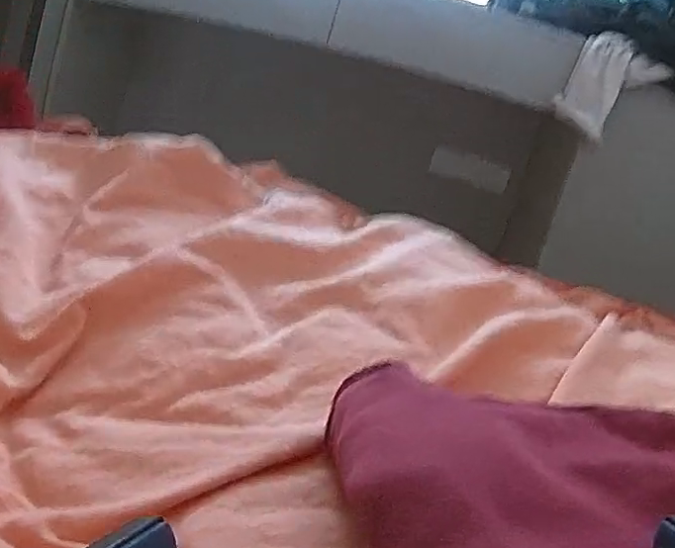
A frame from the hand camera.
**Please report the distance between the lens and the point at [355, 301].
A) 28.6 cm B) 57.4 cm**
B

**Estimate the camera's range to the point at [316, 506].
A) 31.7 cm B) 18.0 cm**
A

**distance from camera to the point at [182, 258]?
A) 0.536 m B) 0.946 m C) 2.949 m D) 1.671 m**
A

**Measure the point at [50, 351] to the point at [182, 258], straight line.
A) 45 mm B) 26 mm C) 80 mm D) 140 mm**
D

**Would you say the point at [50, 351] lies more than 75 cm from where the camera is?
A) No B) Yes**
A

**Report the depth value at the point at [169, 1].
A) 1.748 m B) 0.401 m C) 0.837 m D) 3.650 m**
A

